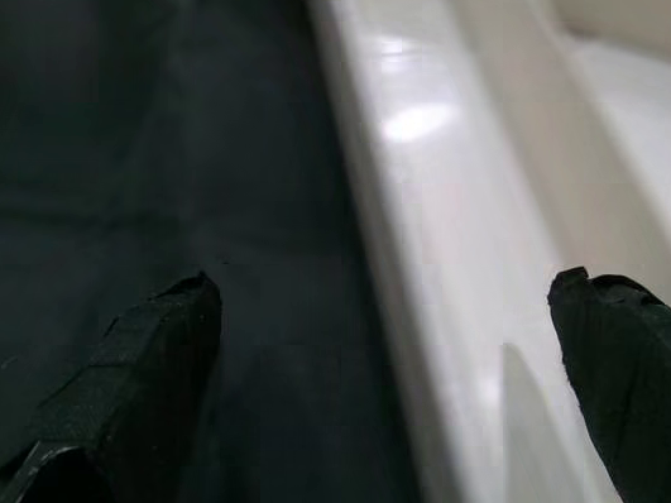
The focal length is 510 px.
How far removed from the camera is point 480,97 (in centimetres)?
19.6

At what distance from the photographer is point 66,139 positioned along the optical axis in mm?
157

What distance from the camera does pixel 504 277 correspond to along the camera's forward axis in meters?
0.153

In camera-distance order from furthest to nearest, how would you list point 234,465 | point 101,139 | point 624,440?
point 101,139
point 234,465
point 624,440

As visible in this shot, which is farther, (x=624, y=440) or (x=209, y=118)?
(x=209, y=118)

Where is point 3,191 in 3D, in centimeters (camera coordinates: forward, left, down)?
(14.6, 9.4, -1.7)

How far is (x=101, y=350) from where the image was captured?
73 millimetres

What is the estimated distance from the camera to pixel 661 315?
0.248 feet

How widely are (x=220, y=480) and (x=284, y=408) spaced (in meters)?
0.021

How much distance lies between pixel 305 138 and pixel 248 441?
0.099m

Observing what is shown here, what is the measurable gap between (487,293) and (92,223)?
0.112m

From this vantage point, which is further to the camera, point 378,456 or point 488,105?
point 488,105

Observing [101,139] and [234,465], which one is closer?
[234,465]

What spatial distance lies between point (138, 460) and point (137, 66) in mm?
146

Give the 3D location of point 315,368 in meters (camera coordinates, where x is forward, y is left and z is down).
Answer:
(0.129, 0.005, 0.029)

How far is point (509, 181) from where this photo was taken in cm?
17.6

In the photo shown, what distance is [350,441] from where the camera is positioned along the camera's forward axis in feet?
0.395

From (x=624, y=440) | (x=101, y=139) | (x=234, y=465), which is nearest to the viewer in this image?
(x=624, y=440)

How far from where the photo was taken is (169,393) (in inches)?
3.09

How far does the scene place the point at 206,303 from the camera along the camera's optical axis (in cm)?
9.6

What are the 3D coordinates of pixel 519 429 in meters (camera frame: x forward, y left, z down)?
(0.123, -0.044, 0.042)

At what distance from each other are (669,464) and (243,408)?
85 millimetres
